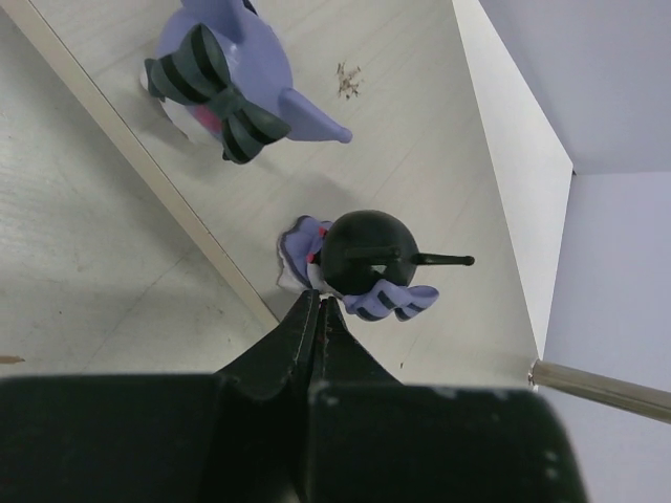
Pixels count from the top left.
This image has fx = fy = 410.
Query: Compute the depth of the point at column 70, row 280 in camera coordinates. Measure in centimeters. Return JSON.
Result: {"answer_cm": 16.0}
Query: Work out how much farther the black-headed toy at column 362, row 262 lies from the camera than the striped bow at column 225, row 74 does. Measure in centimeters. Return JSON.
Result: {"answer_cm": 4.4}
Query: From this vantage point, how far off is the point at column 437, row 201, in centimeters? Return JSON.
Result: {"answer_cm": 23.3}
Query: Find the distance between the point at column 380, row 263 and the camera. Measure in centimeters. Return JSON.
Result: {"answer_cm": 13.0}
